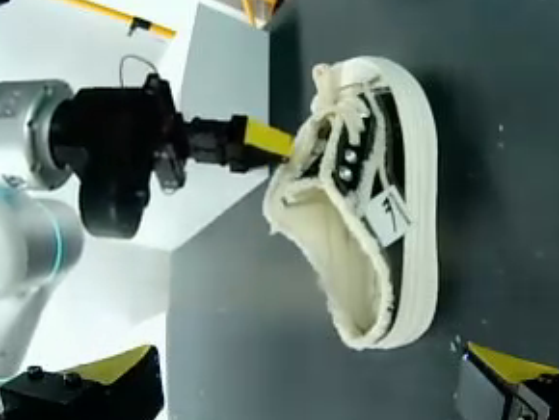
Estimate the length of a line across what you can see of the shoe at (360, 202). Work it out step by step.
Actual size ≈ 13.7 cm
Edges: (262, 204), (436, 202)
Apparent size = √((436 - 262)² + (204 - 202)²) = 174 px
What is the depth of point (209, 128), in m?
0.309
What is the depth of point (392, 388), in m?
0.307
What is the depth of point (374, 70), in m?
0.326
